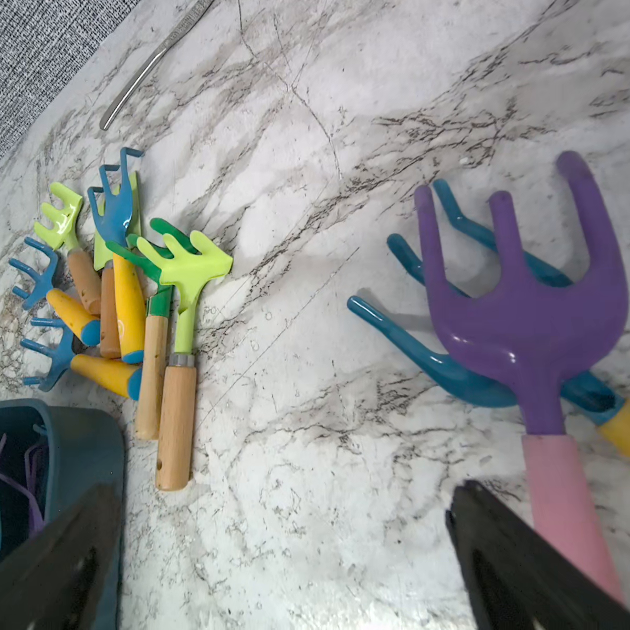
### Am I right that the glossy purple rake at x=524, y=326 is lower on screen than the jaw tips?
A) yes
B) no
B) no

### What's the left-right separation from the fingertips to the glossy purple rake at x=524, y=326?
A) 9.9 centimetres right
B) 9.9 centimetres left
A) 9.9 centimetres right

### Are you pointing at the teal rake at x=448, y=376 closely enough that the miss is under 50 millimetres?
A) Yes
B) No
B) No

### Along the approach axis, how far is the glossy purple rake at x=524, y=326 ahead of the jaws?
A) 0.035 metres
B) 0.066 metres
B) 0.066 metres

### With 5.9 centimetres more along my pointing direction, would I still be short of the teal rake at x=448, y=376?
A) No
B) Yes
B) Yes

